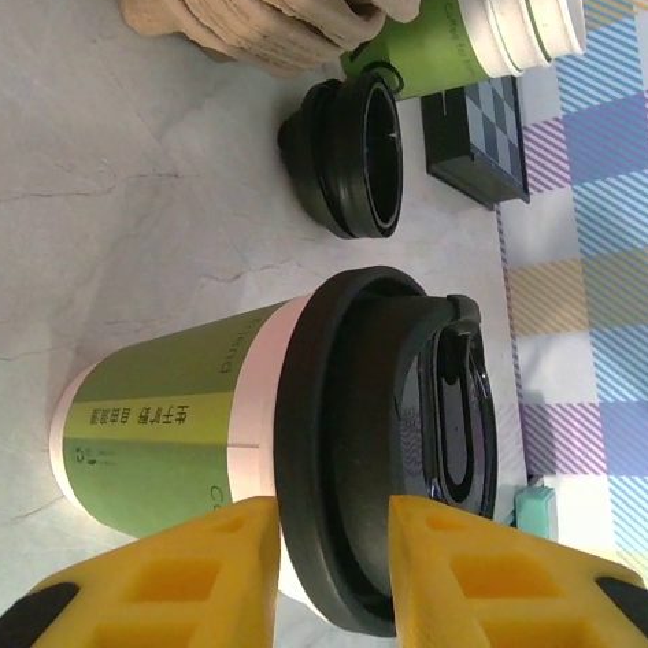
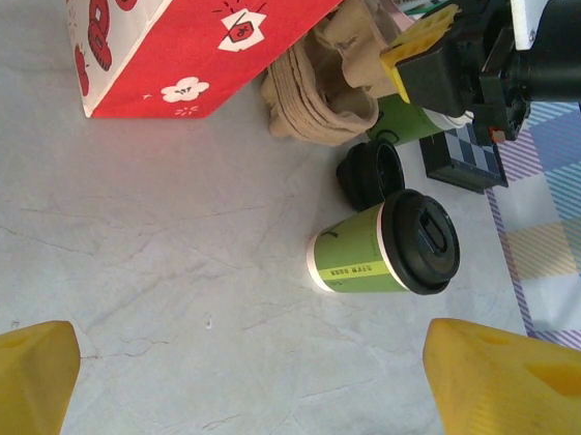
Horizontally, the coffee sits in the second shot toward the right.
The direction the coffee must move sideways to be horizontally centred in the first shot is right.
